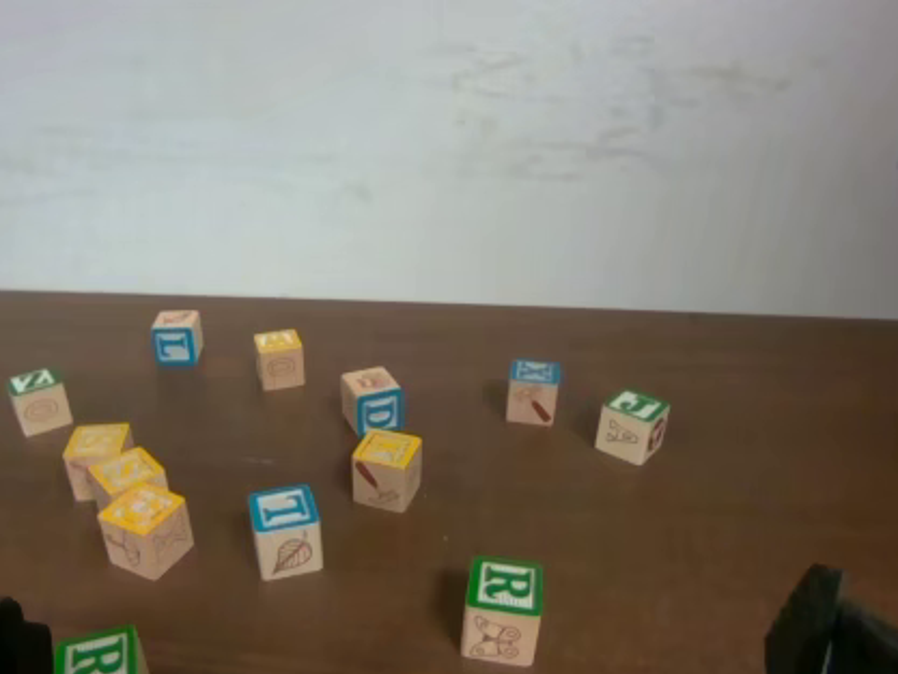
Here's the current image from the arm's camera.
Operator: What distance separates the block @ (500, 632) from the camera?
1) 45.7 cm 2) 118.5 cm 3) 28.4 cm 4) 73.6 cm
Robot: 3) 28.4 cm
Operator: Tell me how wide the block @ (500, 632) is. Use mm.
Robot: 30 mm
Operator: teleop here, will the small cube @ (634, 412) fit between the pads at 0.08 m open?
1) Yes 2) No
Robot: 1) Yes
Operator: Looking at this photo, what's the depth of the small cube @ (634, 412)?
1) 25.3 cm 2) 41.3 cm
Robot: 2) 41.3 cm
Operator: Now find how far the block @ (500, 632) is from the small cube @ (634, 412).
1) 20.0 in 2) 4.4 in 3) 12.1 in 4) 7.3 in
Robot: 4) 7.3 in
